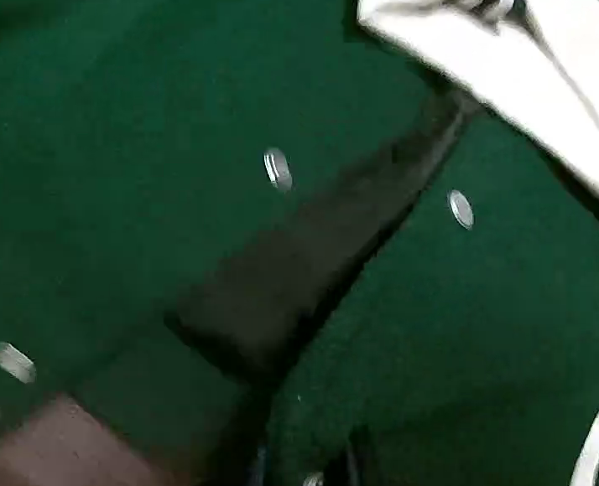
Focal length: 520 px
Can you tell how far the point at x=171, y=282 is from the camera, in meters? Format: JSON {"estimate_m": 0.191}
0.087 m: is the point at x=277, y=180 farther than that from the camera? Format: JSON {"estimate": true}
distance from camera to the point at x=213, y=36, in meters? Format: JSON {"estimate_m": 0.217}
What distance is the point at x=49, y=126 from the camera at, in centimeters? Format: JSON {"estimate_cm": 18.2}
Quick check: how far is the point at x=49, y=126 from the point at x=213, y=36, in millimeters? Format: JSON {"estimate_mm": 82}
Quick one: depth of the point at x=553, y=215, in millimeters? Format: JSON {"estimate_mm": 281}
